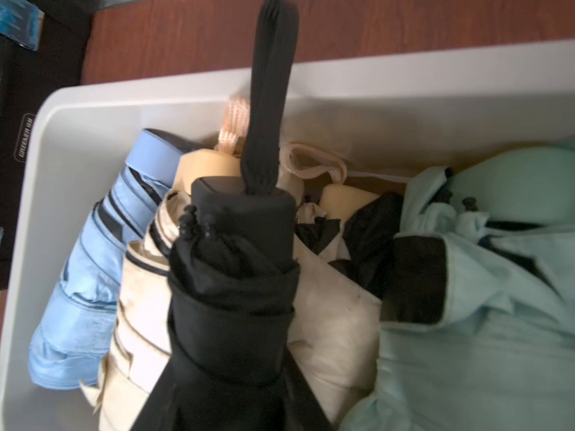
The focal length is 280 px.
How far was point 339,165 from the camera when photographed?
158mm

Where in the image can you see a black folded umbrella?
(236, 272)

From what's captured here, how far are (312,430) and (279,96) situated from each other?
0.252 feet

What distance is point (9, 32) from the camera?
9.71 inches

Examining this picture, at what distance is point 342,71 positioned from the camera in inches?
3.69

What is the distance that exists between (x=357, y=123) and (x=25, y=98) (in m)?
0.396

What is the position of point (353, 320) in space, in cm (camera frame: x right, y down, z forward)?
(2.7, 4.2, 13.0)

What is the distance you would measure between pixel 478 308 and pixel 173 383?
0.288 feet

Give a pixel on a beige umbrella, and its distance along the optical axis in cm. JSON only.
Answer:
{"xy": [142, 306], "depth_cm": 12.2}

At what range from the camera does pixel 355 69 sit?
3.65 inches

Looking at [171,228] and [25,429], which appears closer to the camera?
[171,228]

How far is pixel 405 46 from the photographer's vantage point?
0.222 metres

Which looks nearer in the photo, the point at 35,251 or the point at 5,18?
the point at 35,251

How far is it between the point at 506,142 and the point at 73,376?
0.764 feet

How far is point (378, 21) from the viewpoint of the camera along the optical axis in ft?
0.748

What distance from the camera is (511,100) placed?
0.282 ft

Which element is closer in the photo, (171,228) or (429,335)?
(429,335)

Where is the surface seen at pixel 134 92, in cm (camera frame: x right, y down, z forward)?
(-7.6, -5.7, 12.3)

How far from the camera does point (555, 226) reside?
0.309 feet
